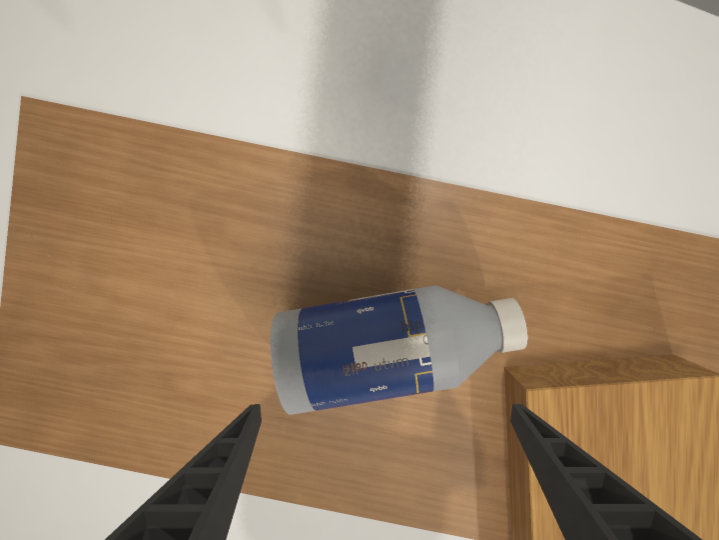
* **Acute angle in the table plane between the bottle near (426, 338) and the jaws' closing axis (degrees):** 10
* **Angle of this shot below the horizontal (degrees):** 83
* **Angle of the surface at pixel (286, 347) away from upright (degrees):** 58
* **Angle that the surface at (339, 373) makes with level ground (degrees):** 3
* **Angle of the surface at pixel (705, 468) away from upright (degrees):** 90
